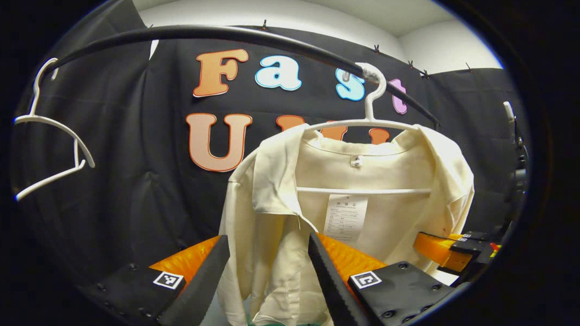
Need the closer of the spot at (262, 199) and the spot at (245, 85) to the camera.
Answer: the spot at (262, 199)
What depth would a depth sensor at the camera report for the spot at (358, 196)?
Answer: 207 mm
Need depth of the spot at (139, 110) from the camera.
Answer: 641 mm
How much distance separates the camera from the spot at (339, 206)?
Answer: 214 mm
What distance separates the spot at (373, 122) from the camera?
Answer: 190 mm
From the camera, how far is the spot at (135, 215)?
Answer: 573 mm
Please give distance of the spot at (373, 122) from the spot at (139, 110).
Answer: 1072 mm
